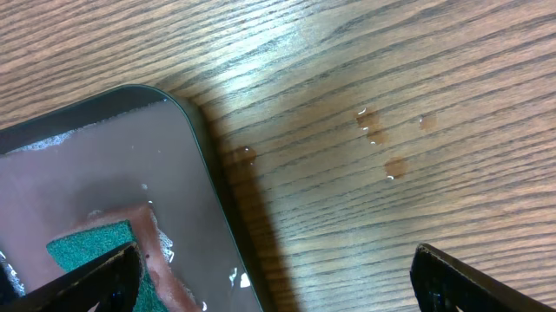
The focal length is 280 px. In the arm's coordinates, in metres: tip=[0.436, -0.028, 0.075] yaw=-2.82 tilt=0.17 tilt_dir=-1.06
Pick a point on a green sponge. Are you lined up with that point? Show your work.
Green sponge: pixel (80, 247)
Where the gripper would land: (280, 179)
Offset right in the picture ~ -0.129 m
Offset up in the picture ~ -0.048 m
Picture right, in the arm's axes = (cos(yaw), sin(yaw)) = (cos(-2.82), sin(-2.82)) = (-0.949, -0.316)
Picture up, in the arm's axes = (-sin(yaw), cos(yaw)) = (0.316, -0.949)
Move = offset right * picture right + offset up * picture up = -0.129 * (-0.949, -0.316) + (-0.048) * (0.316, -0.949) = (0.107, 0.086) m
Goal = tip + move = (0.436, -0.028) + (0.107, 0.086) = (0.543, 0.058) m
Length of the move = sqrt(0.107**2 + 0.086**2) = 0.137 m
Lined up (within 0.02 m)? 0.137 >= 0.02, so no
